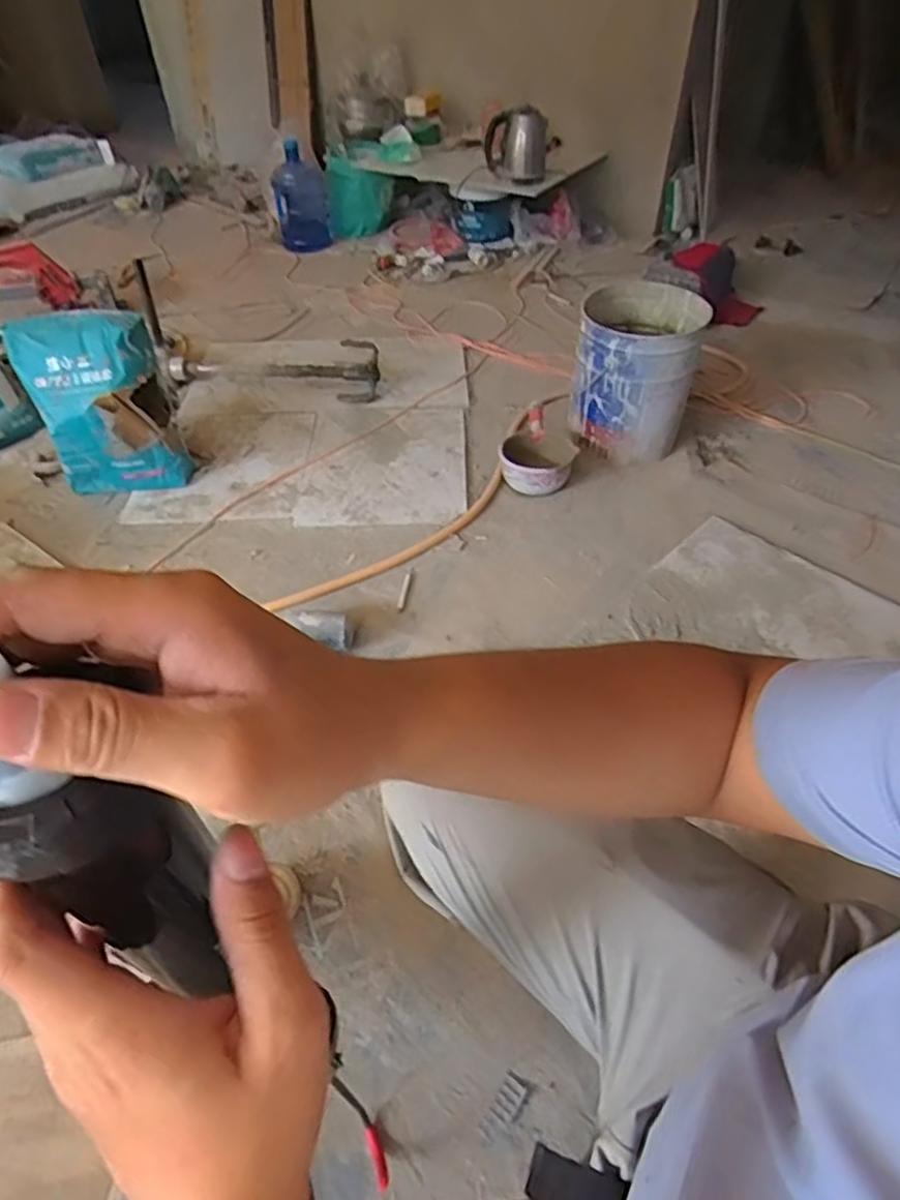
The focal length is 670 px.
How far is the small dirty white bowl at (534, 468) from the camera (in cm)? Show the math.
Opposite edges: (498, 453), (578, 453)
Physical span ~ 18.7 cm
Span in pixels = 578 - 498 = 80 px
Distance from the camera = focal length * physical span / span in pixels = 670 * 18.7 / 80 = 156.6 cm
